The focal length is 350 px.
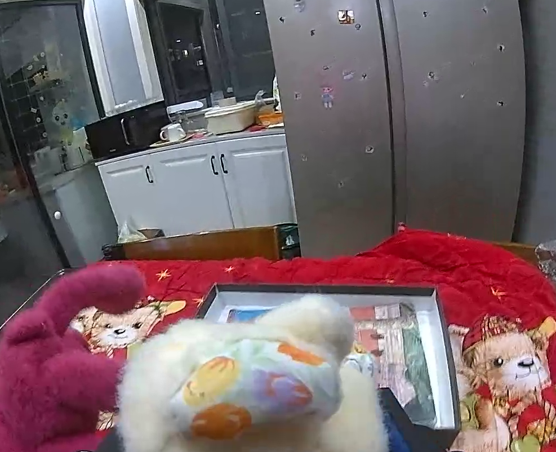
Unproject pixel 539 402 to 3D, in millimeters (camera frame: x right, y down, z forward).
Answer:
(277, 164, 248)

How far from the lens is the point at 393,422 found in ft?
0.272

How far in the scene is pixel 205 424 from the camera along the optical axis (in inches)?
2.33

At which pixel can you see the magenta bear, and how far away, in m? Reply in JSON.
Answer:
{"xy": [52, 393], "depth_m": 0.107}

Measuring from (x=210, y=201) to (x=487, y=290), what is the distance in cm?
170.5

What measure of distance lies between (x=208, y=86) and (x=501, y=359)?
2.278 metres

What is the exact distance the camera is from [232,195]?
75.51 inches

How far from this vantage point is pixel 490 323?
1.190ft

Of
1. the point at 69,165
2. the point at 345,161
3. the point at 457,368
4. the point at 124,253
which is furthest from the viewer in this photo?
the point at 69,165

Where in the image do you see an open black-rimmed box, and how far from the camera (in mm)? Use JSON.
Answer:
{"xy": [446, 359], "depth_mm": 321}

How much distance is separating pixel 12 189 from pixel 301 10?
170.3 cm

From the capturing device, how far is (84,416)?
4.45 inches

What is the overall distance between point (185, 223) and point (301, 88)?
3.982 feet

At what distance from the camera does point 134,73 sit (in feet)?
6.916

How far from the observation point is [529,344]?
316mm

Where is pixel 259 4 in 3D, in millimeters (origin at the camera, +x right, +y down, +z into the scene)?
(-99, -1396, 1839)

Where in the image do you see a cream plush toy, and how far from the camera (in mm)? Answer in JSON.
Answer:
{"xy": [260, 416], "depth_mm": 61}

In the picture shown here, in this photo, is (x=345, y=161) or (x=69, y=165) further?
(x=69, y=165)

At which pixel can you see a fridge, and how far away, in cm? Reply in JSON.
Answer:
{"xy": [390, 78], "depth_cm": 108.1}

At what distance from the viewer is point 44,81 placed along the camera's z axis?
67.03 inches

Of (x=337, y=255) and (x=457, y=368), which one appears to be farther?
(x=337, y=255)
